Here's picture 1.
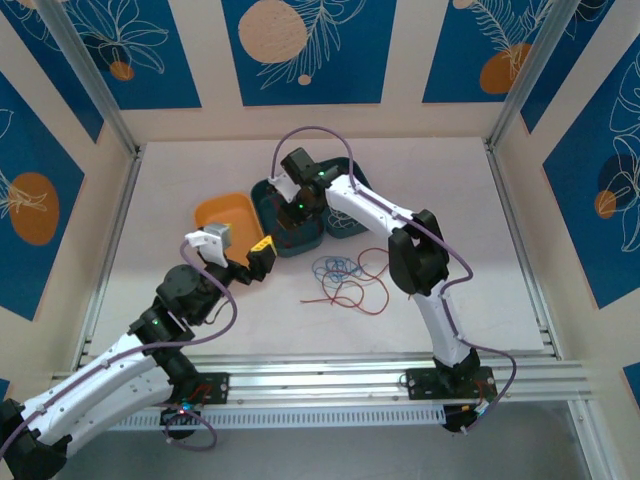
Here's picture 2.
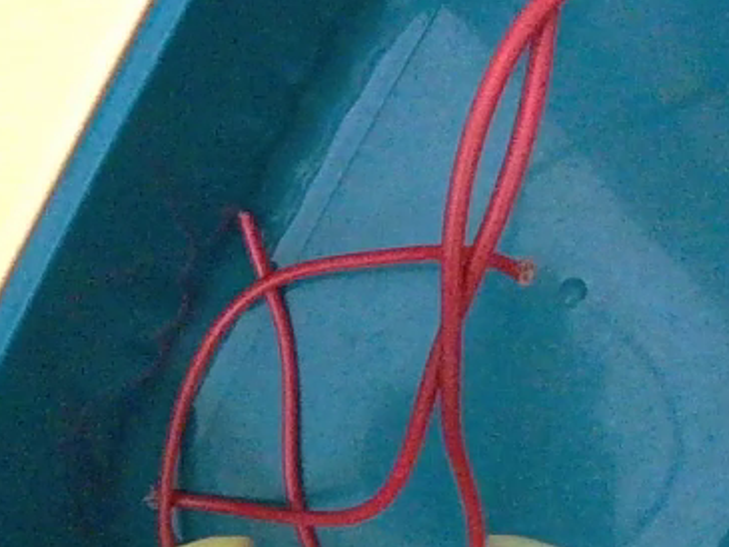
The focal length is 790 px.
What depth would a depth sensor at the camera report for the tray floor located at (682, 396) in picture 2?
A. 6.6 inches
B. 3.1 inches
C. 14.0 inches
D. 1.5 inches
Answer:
A
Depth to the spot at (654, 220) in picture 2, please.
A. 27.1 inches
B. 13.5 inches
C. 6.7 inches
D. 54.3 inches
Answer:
C
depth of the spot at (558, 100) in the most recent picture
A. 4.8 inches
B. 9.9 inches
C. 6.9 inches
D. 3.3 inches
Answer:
C
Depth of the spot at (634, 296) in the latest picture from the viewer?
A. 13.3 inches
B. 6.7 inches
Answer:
B
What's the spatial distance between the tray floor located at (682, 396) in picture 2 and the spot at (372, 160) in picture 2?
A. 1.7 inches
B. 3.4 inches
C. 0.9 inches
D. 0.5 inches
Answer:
B
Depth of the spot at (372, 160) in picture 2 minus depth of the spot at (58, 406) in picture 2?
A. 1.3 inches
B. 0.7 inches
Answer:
A
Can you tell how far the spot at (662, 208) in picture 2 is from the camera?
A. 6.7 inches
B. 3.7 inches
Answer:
A
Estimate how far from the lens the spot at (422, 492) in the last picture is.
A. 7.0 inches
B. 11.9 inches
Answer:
A
